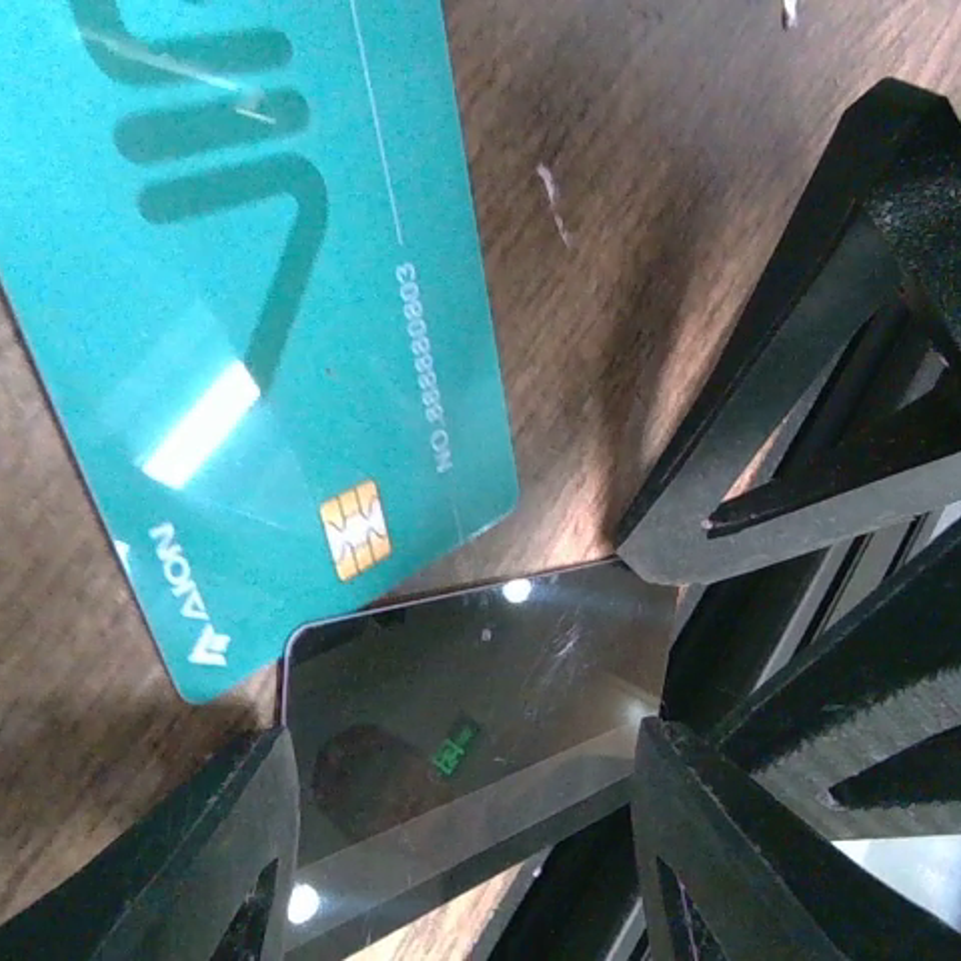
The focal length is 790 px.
Prompt: Are the jaws nearer the glossy black card near <455, 699> or the teal card near <233, 283>?
Response: The glossy black card.

